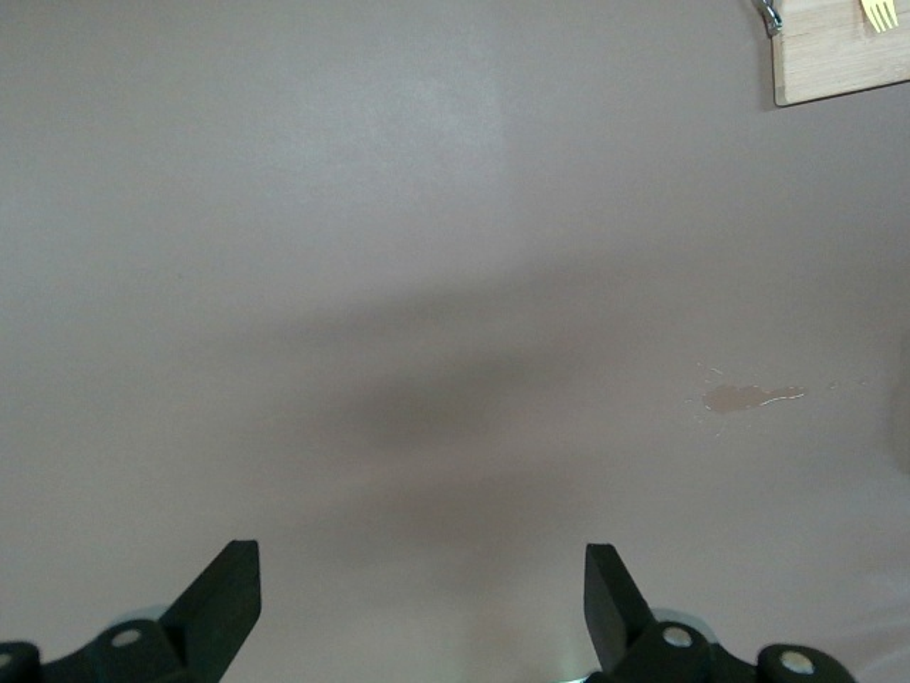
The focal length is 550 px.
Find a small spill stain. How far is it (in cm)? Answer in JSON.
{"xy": [725, 399], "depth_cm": 57.8}
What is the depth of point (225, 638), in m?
0.130
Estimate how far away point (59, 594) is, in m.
0.587
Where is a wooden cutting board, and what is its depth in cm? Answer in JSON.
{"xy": [829, 50], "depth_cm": 49.1}
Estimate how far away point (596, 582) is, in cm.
13.7
